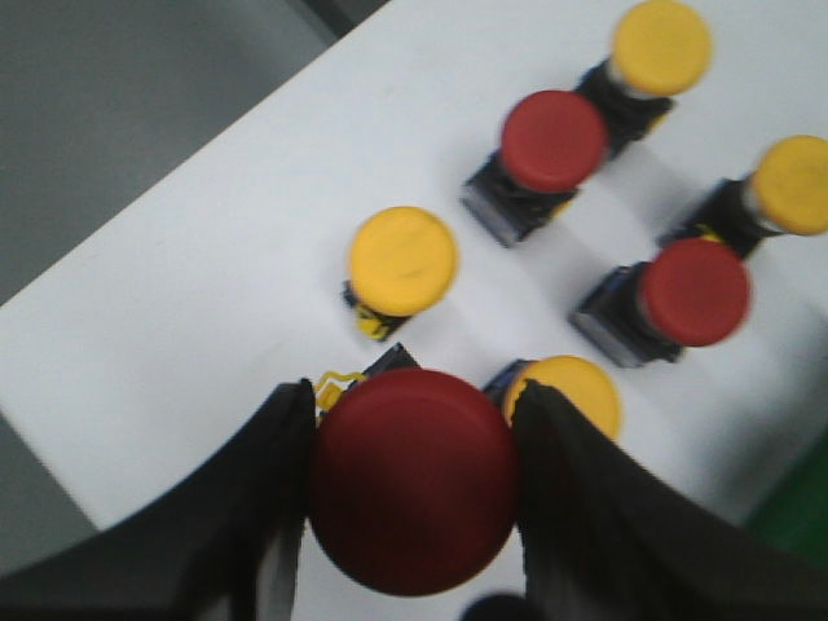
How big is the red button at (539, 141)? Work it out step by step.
Physical span: about 3.8 cm
Opposite edges: (501, 141), (606, 141)
Span in pixels = 606 - 501 = 105 px
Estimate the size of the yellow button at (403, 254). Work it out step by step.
Physical span: about 3.7 cm
Opposite edges: (403, 207), (403, 316)
Span in pixels = 316 - 207 = 109 px
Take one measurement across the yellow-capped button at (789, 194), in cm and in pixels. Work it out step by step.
Physical span: about 3.5 cm
Opposite edges: (789, 137), (789, 232)
Span in pixels = 232 - 137 = 95 px
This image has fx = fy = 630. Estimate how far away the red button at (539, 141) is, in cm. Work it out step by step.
Distance from the camera = focal length * physical span / span in pixels = 630 * 3.8 / 105 = 22.8 cm
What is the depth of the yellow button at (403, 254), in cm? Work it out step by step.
Distance from the camera = focal length * physical span / span in pixels = 630 * 3.7 / 109 = 21.4 cm
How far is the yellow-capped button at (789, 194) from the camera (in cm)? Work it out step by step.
Distance from the camera = focal length * physical span / span in pixels = 630 * 3.5 / 95 = 23.2 cm
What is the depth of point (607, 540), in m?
0.078
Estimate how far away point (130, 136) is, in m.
1.059
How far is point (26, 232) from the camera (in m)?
1.020
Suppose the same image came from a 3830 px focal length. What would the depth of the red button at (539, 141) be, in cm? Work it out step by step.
Distance from the camera = focal length * physical span / span in pixels = 3830 * 3.8 / 105 = 138.6 cm
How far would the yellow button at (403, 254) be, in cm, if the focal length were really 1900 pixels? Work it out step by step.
Distance from the camera = focal length * physical span / span in pixels = 1900 * 3.7 / 109 = 64.5 cm
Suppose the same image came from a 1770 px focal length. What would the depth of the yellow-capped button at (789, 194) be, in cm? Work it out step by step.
Distance from the camera = focal length * physical span / span in pixels = 1770 * 3.5 / 95 = 65.2 cm
